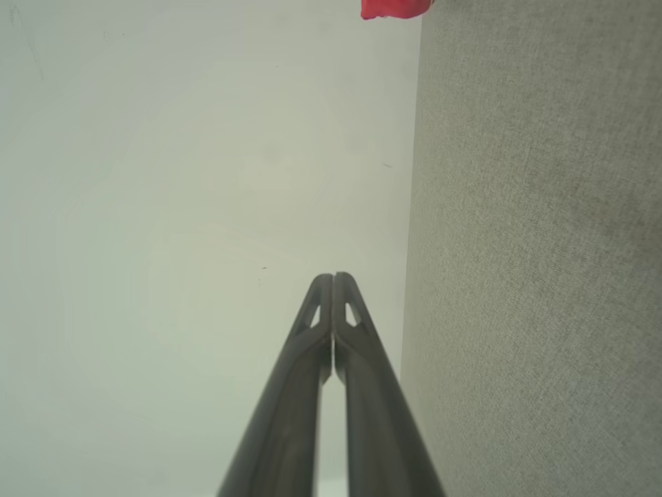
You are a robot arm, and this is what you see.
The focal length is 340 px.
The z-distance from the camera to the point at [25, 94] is 37 centimeters.
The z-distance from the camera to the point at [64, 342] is 47 centimeters.
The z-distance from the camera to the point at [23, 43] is 35 centimeters.
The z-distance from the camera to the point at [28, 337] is 46 centimeters.
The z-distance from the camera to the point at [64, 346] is 47 centimeters.
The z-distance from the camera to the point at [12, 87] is 37 centimeters.
